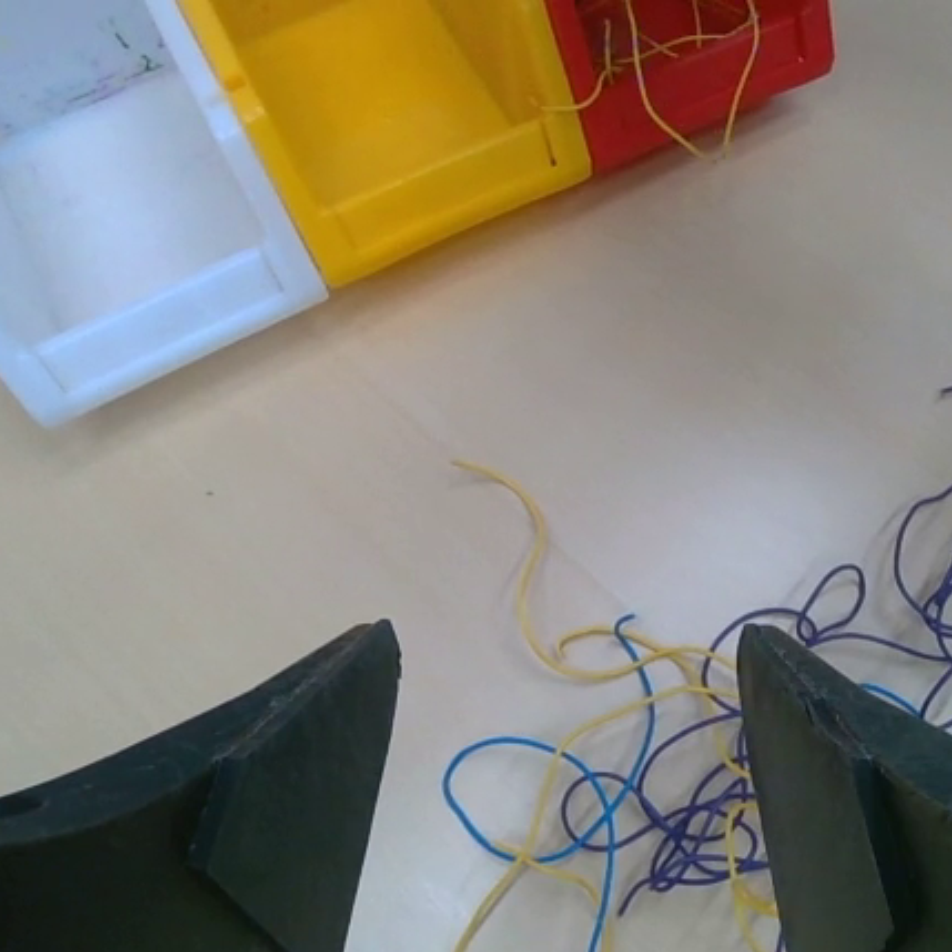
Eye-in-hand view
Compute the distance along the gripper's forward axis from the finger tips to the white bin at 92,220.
10.8 inches

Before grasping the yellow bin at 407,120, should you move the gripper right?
no

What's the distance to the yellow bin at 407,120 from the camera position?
15.7 inches

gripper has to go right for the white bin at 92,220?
no

